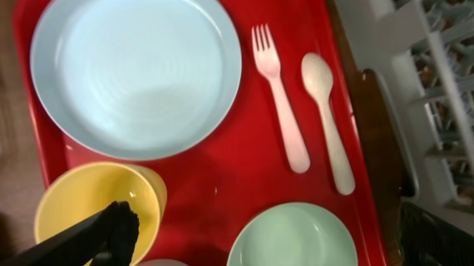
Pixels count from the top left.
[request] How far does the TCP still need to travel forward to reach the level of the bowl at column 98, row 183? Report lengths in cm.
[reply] 10.1 cm in the pointing direction.
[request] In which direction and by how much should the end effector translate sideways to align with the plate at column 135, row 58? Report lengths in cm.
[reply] Just about 12.9 cm left.
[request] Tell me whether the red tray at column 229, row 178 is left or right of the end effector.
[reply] Left, that's it.
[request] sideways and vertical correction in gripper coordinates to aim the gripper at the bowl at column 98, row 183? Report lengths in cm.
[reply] Shift 13.5 cm left and 6.9 cm down.
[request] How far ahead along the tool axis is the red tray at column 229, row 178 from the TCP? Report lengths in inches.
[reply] Approx. 5.9 in.
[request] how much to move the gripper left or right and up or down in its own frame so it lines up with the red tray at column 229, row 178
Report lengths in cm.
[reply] Move 3.7 cm left and 10.1 cm down.
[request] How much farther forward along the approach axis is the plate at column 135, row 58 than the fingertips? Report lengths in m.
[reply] Something like 0.195 m.
